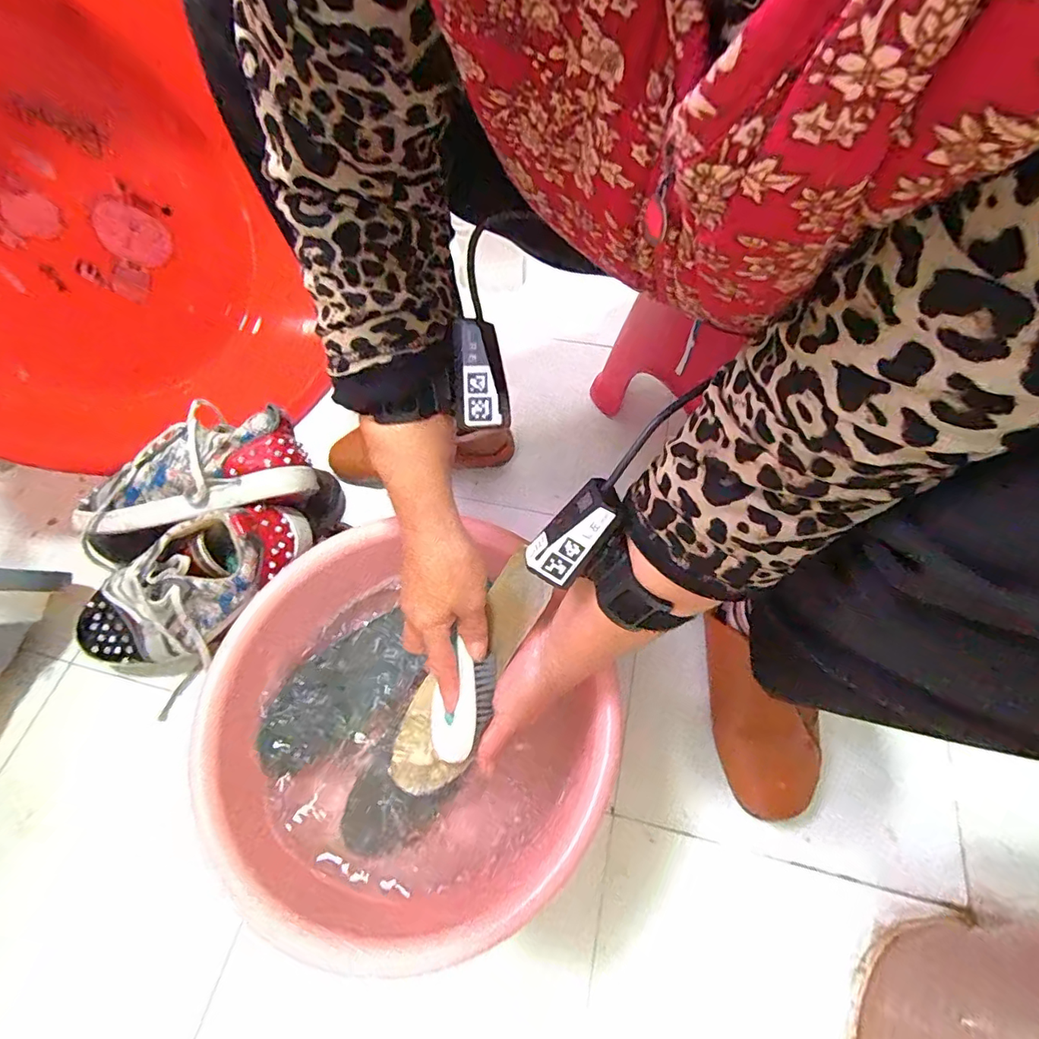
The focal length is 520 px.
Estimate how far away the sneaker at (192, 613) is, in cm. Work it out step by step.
Edges: (269, 506), (124, 672)
Real span parallel to the image plane ~ 21.3 cm
Span in pixels = sqrt((269 - 124)**2 + (672 - 506)**2) = 220 px
Depth = focal length * real span / span in pixels = 520 * 21.3 / 220 = 50.3 cm
